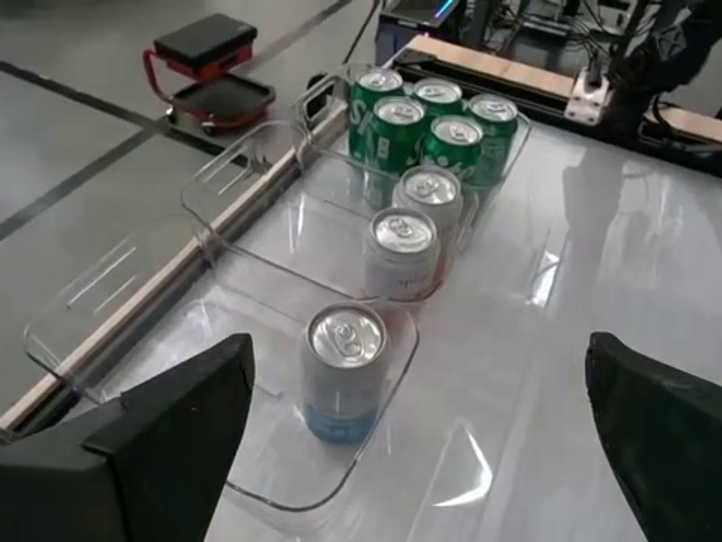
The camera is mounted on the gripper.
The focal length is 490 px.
[INFO] the silver-topped can at (348,339) L-R distance from jaws: left 3 cm
[INFO] the silver-topped can at (348,339) offset from the fingertips along pointing direction: 21 cm
